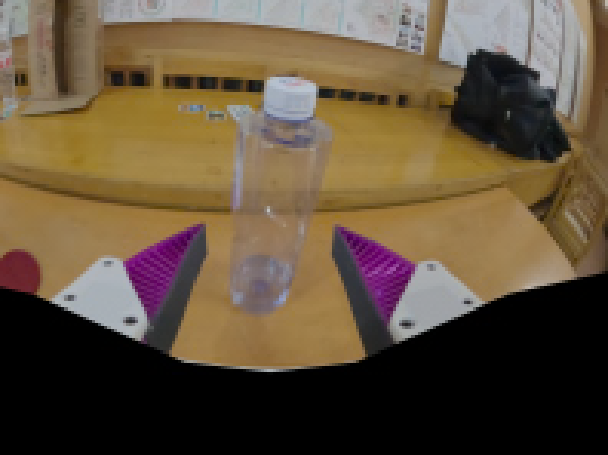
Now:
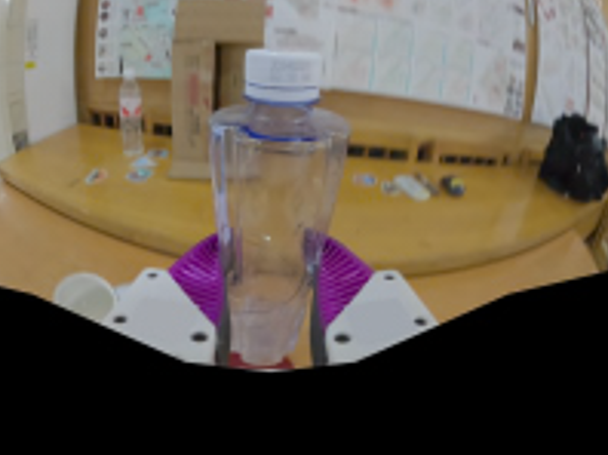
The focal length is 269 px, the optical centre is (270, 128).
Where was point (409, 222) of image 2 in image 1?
[213, 147]
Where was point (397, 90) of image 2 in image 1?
[246, 17]
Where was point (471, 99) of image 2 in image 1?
[345, 27]
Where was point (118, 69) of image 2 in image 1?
[9, 30]
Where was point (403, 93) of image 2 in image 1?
[254, 20]
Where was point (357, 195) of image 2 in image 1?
[172, 120]
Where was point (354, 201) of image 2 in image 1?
[163, 125]
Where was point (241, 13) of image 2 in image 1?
out of view
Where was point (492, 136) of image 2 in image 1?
[381, 71]
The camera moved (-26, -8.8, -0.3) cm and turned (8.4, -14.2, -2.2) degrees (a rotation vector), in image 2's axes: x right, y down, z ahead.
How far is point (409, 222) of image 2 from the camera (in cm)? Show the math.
In image 1: (213, 147)
Lens distortion: too large to triangulate
Depth ~ 45.2 cm
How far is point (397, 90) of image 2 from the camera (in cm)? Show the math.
In image 1: (246, 17)
Lens distortion: too large to triangulate
Depth ~ 74.7 cm
